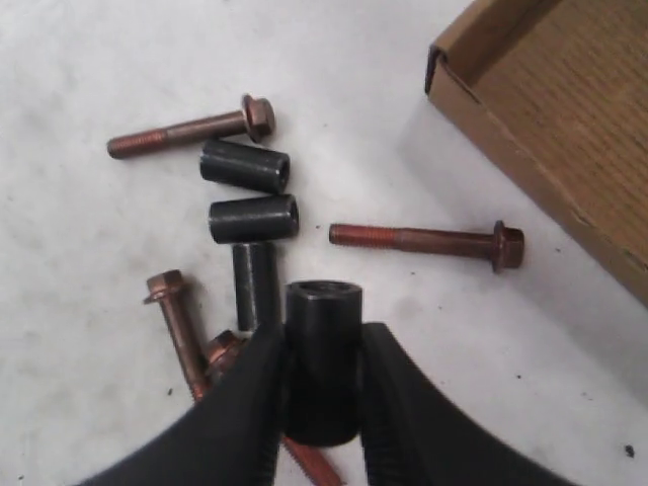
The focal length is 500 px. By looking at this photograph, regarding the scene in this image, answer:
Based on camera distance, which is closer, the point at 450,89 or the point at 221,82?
the point at 450,89

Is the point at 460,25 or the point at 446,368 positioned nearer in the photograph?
the point at 460,25

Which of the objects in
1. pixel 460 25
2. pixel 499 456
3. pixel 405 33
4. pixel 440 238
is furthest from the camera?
pixel 405 33

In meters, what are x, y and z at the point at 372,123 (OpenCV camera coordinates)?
(0.021, -0.042, 0.214)

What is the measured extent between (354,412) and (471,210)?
12.0 cm

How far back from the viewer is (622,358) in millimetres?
190

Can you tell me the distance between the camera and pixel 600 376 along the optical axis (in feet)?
0.624

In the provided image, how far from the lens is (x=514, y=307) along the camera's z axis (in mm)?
197

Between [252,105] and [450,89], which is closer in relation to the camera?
[450,89]

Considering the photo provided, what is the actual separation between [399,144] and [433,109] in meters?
0.021

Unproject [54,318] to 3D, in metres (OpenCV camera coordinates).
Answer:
(-0.118, 0.043, 0.220)

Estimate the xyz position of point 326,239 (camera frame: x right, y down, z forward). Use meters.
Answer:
(0.001, 0.008, 0.209)

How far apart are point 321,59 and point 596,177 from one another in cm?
12.4

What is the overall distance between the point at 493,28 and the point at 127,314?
0.620 feet

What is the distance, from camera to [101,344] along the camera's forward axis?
215 millimetres

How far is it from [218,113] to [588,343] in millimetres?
180

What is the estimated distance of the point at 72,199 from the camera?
22.6cm

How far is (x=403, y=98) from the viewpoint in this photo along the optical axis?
0.213 m

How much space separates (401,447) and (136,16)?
22.8 centimetres

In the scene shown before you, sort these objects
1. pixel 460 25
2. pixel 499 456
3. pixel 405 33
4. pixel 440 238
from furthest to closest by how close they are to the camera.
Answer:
pixel 405 33
pixel 440 238
pixel 460 25
pixel 499 456

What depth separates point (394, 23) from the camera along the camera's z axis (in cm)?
21.8

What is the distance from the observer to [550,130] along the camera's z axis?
202mm

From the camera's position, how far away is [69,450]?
0.211 metres
